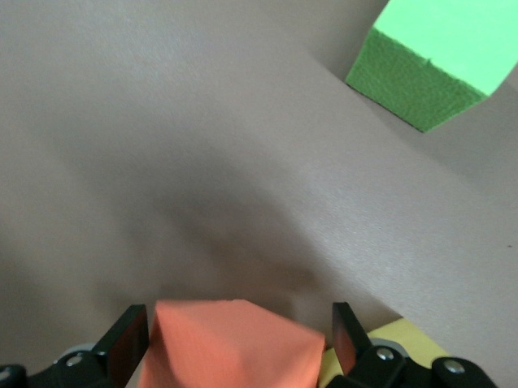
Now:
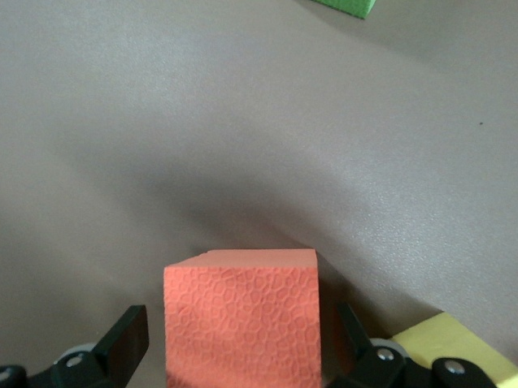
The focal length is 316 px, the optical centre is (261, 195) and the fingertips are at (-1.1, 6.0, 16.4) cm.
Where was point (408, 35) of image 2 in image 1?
[460, 156]
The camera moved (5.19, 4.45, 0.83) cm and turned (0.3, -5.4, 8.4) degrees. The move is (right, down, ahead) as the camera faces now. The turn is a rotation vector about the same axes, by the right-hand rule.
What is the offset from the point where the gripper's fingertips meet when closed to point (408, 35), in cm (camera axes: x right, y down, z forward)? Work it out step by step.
In image 1: (460, 156)
Lens distortion: small
Corrected for the turn = (460, 156) rotated by (-0.3, 5.4, -8.4) degrees = (496, 122)
Shift in x = 496 - 408 = 88 px
Pixels from centre = 496 - 261 = 235 px
Depth = (focal length · move right - pixels from centre · move ahead) / shift = (316 · 5.19 - 235 · 0.83) / 88 = (1640.04 - 195.05) / 88 = 1444.99 / 88 = 16.4 cm
Right of the camera = (x - centre x) · depth / focal length = (408 - 261) · 16.4 / 316 = 7.6 cm
Down from the camera = (y - centre y) · depth / focal length = (35 - 195) · 16.4 / 316 = -8.3 cm
Offset = (right, down, depth) - fingertips = (7.6, -8.3, 16.4) - (-1.1, 6.0, 16.4) = (8.7, -14.3, 0.0) cm
Between the fingers? no
